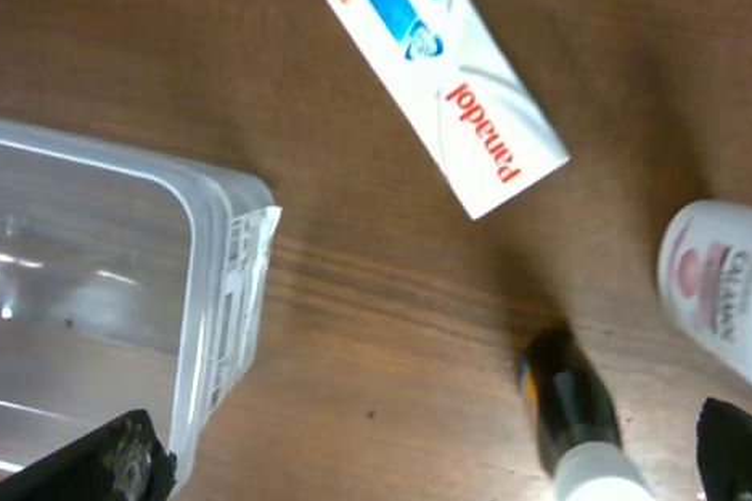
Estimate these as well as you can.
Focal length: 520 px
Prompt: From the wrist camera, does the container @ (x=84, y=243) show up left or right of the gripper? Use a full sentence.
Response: Relative to the end effector, the container @ (x=84, y=243) falls on the left.

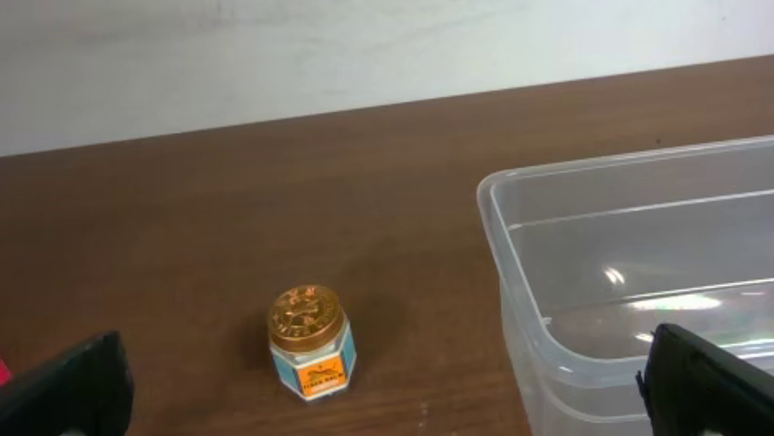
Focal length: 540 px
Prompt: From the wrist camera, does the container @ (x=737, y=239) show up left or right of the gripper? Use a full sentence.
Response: Relative to the end effector, the container @ (x=737, y=239) falls on the right.

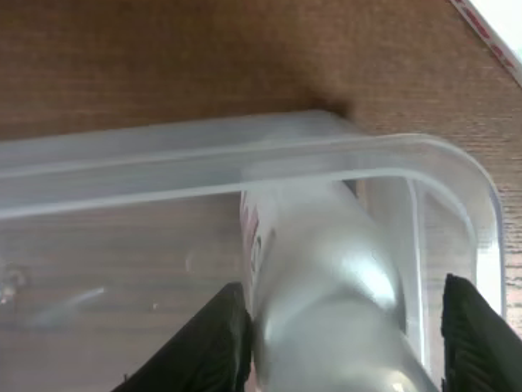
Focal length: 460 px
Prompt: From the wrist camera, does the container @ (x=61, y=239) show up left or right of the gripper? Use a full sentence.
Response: Relative to the end effector, the container @ (x=61, y=239) falls on the left.

